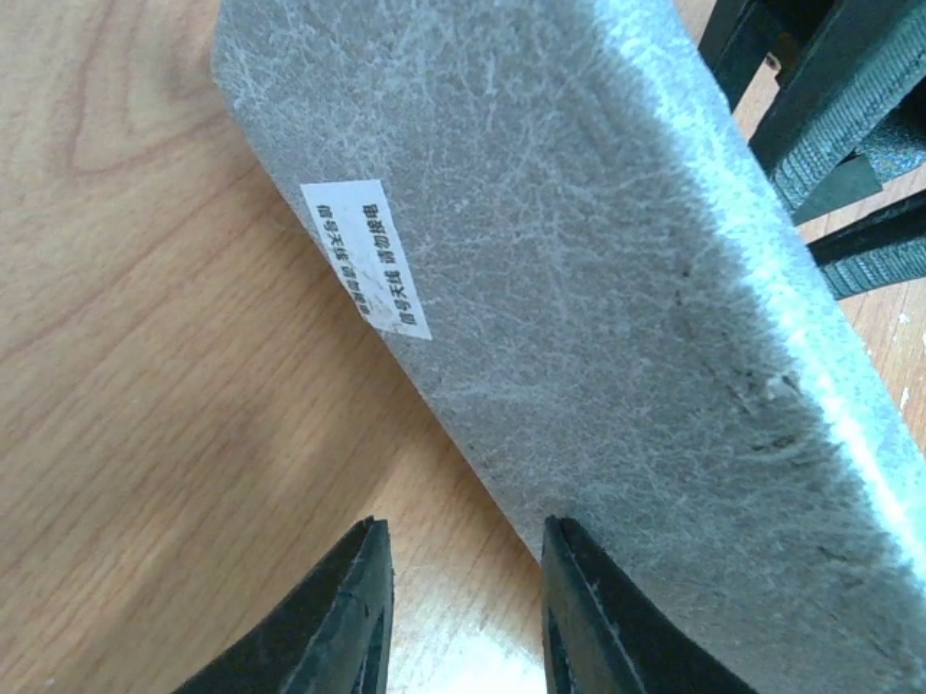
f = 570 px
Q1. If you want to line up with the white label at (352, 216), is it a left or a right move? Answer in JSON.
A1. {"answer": "left"}

